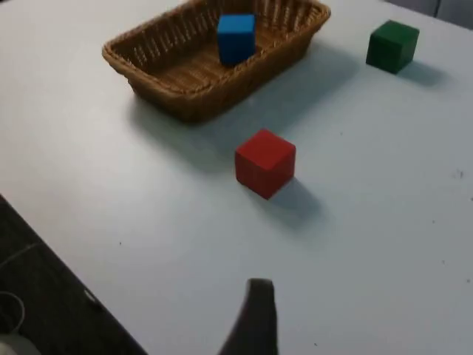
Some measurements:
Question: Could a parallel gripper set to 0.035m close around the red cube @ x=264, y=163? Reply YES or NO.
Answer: NO

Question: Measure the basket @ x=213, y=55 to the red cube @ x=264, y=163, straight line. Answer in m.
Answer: 0.288

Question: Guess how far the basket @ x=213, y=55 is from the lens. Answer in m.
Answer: 0.704

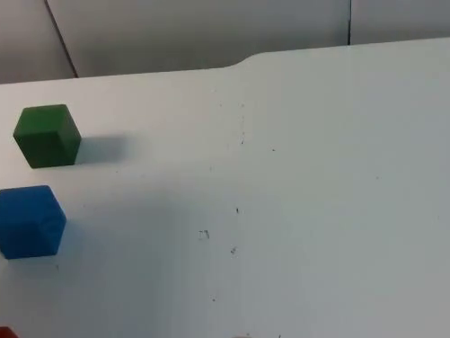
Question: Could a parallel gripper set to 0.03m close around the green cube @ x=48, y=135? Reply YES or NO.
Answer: NO

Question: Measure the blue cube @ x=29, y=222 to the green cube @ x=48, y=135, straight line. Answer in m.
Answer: 0.135

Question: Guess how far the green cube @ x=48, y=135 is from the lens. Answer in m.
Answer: 0.615

